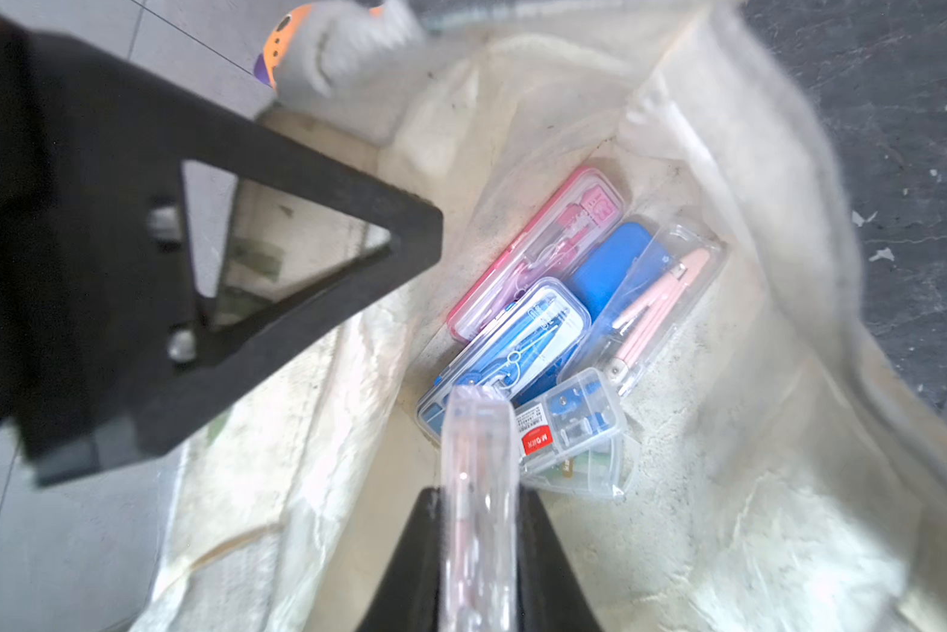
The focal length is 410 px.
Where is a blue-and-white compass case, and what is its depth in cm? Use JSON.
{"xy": [508, 340], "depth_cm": 29.4}
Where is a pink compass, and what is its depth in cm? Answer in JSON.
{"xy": [659, 303], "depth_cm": 27.1}
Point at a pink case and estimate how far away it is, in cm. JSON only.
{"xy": [543, 240], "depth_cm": 28.9}
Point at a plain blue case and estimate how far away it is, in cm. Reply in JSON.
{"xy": [612, 262], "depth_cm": 28.4}
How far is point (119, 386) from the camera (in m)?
0.067
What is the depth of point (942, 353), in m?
0.231
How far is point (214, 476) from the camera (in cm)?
11.2
